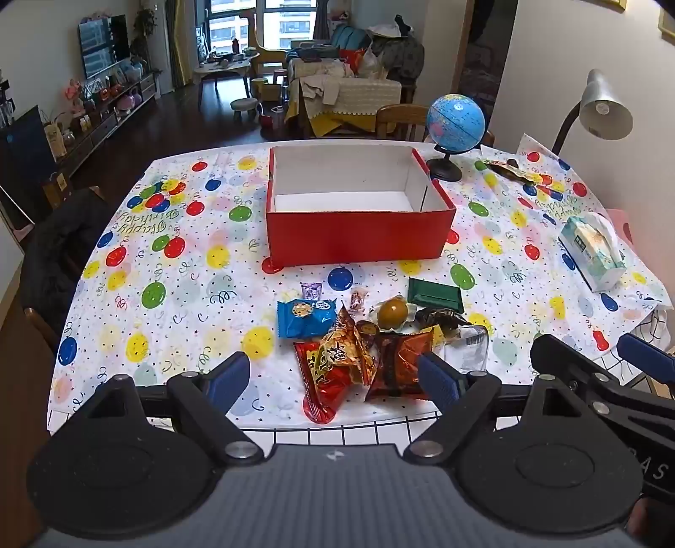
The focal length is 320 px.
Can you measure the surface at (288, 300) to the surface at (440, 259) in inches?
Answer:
10.5 inches.
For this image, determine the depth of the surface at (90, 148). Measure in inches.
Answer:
81.8 inches.
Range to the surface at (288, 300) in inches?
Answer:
17.8 inches.
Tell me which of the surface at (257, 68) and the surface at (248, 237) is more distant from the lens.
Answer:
The surface at (257, 68).
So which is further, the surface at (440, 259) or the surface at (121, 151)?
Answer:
The surface at (121, 151).
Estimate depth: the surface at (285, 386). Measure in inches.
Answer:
14.4 inches.
